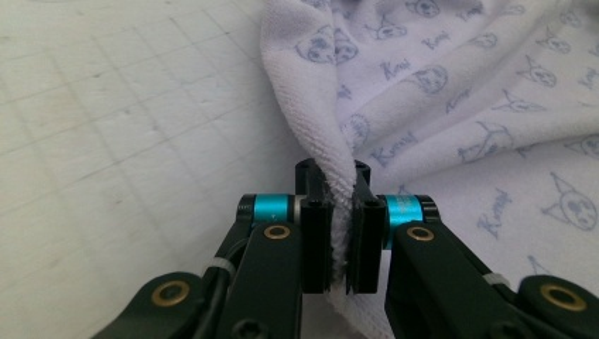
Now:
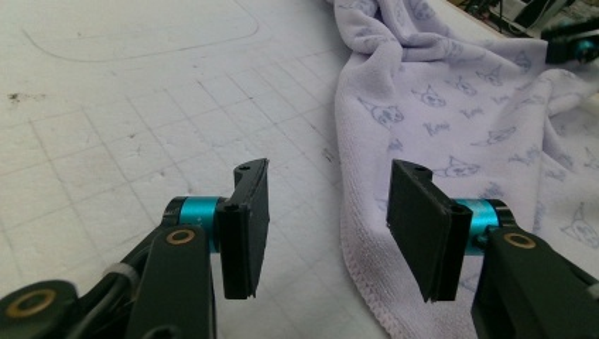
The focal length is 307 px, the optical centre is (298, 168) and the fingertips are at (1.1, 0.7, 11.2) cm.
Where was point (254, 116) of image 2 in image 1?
[230, 52]
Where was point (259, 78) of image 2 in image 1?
[238, 12]
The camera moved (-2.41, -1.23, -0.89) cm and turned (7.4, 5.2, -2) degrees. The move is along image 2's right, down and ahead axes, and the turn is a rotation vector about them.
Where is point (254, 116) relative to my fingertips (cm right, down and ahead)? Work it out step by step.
Same point in image 1: (230, 52)
Lens distortion: small
Corrected for the turn = (230, 52) rotated by (-7.4, -5.2, 2) degrees = (207, 91)
Parallax in x = 207 - 254 = -47 px
Pixels from centre = 207 - 298 = -91 px
Depth = (focal length * move right - pixels from centre * move ahead) / parallax = (307 * (-2.41) - (-91) * (-0.89)) / (-47) = (-739.87 - 80.99) / (-47) = -820.86 / (-47) = 17.5 cm
Right of the camera = (x - centre x) * depth / focal length = (254 - 298) * 17.5 / 307 = -2.5 cm
Down from the camera = (y - centre y) * depth / focal length = (116 - 168) * 17.5 / 307 = -3.0 cm
Offset = (right, down, depth) - fingertips = (-2.5, -3.0, 17.5) - (1.1, 0.7, 11.2) = (-3.6, -3.7, 6.3) cm
Between the fingers? no
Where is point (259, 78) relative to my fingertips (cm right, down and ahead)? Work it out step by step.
Same point in image 1: (238, 12)
Lens distortion: small
Corrected for the turn = (238, 12) rotated by (-7.4, -5.2, 2) degrees = (217, 54)
Parallax in x = 217 - 259 = -42 px
Pixels from centre = 217 - 298 = -81 px
Depth = (focal length * move right - pixels from centre * move ahead) / parallax = (307 * (-2.41) - (-81) * (-0.89)) / (-42) = (-739.87 - 72.09) / (-42) = -811.96 / (-42) = 19.3 cm
Right of the camera = (x - centre x) * depth / focal length = (259 - 298) * 19.3 / 307 = -2.5 cm
Down from the camera = (y - centre y) * depth / focal length = (78 - 168) * 19.3 / 307 = -5.7 cm
Offset = (right, down, depth) - fingertips = (-2.5, -5.7, 19.3) - (1.1, 0.7, 11.2) = (-3.6, -6.4, 8.1) cm
Between the fingers? no
